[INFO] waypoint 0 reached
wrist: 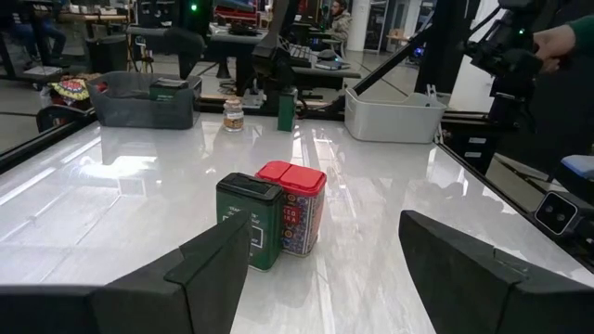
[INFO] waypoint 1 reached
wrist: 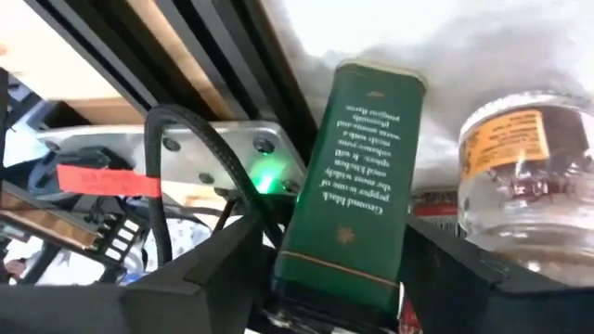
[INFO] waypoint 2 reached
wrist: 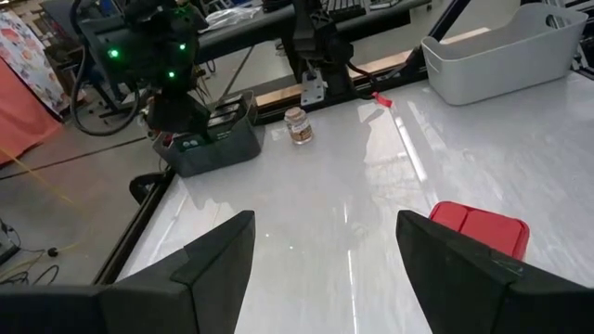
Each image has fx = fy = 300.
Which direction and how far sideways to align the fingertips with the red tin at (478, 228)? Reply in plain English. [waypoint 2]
Around 122 millimetres to the right.
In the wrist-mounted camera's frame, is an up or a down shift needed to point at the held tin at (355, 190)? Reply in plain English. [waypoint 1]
Looks like up.
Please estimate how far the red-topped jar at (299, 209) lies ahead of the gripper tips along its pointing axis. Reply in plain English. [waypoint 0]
The red-topped jar at (299, 209) is 159 millimetres ahead.
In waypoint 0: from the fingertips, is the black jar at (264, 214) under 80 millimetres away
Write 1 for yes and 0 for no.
0
